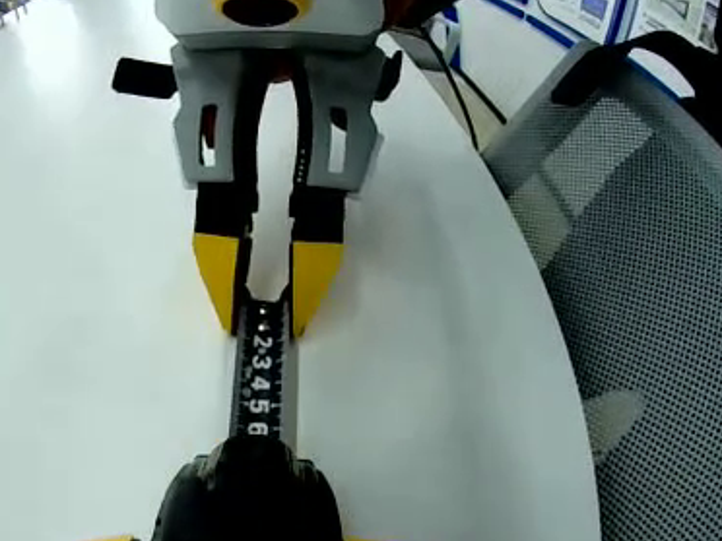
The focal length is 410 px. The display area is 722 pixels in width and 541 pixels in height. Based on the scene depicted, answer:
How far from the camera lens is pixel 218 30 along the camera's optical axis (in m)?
0.120

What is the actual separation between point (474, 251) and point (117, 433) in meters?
0.237

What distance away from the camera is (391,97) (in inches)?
15.89

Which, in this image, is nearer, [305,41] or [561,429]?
[305,41]

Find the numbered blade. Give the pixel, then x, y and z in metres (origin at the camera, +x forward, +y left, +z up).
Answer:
[259, 377], at (0.170, 0.044, -0.046)

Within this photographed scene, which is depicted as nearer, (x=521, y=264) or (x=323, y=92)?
(x=323, y=92)

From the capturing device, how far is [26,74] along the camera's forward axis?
1.299ft

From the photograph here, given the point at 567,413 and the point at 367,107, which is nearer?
the point at 367,107

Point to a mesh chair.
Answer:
(695,382)

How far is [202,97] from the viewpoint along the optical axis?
0.503 feet

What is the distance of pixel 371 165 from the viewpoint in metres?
0.173

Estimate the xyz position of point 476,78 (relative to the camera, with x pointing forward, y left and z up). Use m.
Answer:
(2.374, -0.799, 1.236)

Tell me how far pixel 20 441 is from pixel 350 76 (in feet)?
0.719

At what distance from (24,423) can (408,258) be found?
0.231m

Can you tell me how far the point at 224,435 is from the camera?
16.0 cm

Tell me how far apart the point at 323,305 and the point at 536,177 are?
230mm

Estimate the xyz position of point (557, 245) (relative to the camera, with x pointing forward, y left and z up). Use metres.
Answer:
(0.305, -0.160, 0.027)

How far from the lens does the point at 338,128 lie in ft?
0.565

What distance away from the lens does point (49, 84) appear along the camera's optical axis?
368 millimetres
